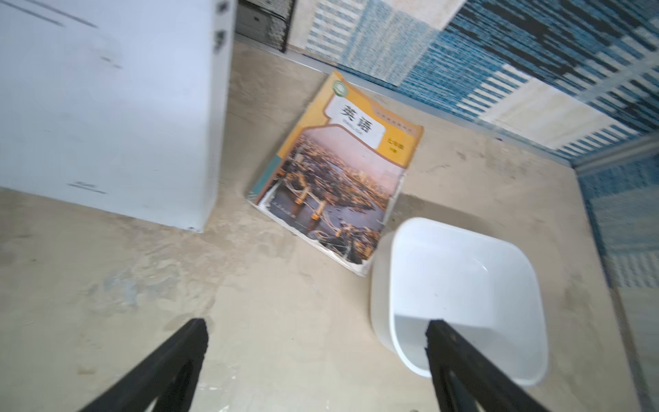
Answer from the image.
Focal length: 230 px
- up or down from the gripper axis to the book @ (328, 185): down
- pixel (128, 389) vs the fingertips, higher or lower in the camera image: lower
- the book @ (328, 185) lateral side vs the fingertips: right
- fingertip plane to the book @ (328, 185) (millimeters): 231
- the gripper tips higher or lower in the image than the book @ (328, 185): lower
